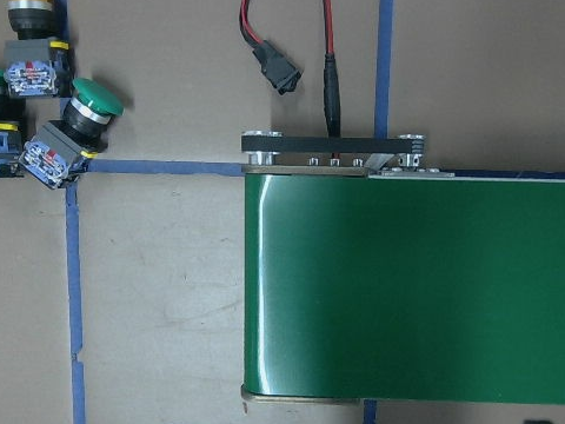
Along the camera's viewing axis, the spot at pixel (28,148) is 41.1cm out.
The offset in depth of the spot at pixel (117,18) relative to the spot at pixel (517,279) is 7.4cm.
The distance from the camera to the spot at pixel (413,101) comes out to 41.1cm.
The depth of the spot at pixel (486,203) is 34.5cm.
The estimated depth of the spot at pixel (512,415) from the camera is 43.2cm.
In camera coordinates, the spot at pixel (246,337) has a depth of 36.9cm.
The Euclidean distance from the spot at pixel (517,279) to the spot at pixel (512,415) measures 15.3cm.
